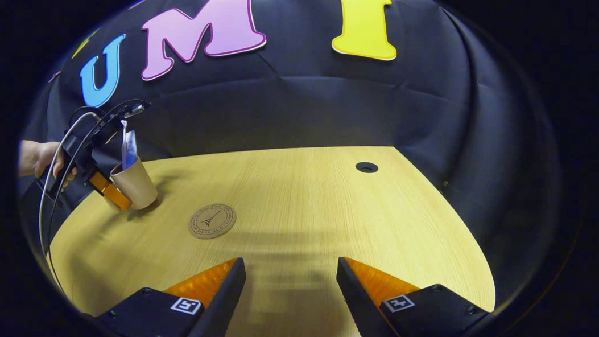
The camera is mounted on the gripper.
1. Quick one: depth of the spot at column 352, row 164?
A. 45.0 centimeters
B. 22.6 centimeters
A.
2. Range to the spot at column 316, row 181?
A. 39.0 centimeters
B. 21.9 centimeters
A.
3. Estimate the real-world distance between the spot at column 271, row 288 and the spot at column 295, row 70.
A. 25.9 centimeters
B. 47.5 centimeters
B.
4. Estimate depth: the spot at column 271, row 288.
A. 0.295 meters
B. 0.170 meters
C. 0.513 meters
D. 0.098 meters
B.
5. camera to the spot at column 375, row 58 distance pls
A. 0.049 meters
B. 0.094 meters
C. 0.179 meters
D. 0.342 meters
D.
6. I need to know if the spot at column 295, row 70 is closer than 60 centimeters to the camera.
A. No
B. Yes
B.
